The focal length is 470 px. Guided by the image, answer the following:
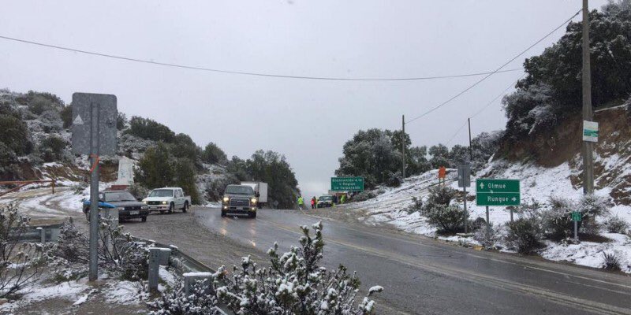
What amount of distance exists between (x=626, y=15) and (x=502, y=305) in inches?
1034

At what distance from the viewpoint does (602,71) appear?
25312mm

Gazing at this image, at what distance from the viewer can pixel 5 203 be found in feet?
91.8

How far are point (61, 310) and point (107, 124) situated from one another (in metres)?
2.64

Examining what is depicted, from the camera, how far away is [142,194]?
36.3 metres

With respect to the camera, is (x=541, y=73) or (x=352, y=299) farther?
(x=541, y=73)

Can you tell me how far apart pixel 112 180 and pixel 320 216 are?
3014 cm

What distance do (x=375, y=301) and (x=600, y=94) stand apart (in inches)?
1021

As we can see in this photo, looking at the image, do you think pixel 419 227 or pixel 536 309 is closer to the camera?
pixel 536 309

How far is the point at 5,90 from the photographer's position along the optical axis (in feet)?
219

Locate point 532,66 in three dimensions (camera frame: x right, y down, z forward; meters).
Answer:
(16.65, -7.00, 36.06)

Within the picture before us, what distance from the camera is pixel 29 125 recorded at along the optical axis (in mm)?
58094

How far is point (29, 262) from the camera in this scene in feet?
23.0

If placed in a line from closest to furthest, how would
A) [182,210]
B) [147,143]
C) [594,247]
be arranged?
[594,247]
[182,210]
[147,143]

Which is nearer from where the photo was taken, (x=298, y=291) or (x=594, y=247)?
(x=298, y=291)

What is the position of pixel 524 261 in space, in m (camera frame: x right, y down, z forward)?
(5.97, 2.98, 13.37)

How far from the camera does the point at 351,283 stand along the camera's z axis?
381 cm

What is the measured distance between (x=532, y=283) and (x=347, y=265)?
12.8 ft

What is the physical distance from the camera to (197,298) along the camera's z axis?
4273 millimetres

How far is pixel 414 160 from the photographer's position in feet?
213

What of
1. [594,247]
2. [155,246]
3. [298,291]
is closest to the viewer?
[298,291]

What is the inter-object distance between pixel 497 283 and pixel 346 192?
45.8 metres

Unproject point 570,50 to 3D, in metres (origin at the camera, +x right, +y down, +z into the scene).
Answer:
(13.85, -5.80, 25.47)
